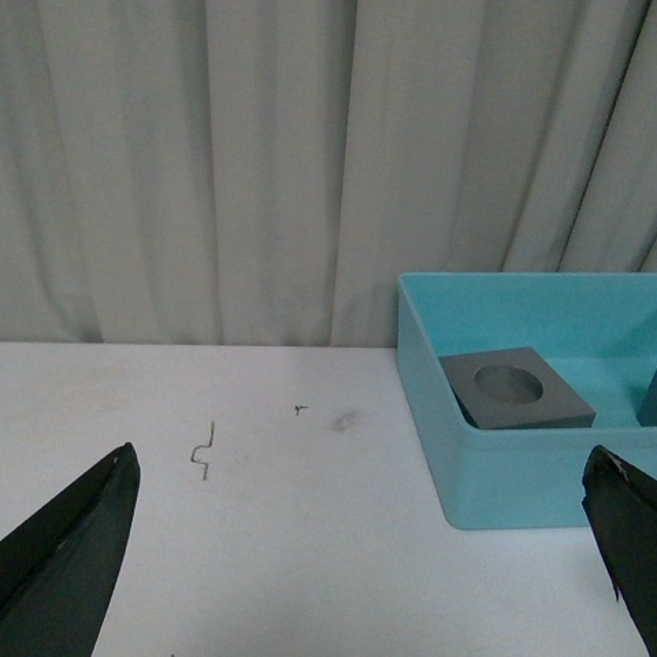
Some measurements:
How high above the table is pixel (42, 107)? 24.8 cm
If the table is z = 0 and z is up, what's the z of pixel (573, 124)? 24.0 cm
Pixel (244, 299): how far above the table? 6.2 cm
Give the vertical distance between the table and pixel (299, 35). 30.4 cm
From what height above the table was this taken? 32.9 cm
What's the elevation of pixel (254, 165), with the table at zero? 20.2 cm
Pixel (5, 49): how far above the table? 29.2 cm
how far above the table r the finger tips 25.7 cm
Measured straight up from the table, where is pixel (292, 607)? 0.0 cm
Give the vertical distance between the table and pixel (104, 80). 27.2 cm
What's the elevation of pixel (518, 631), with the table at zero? 0.0 cm
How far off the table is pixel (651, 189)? 18.3 cm
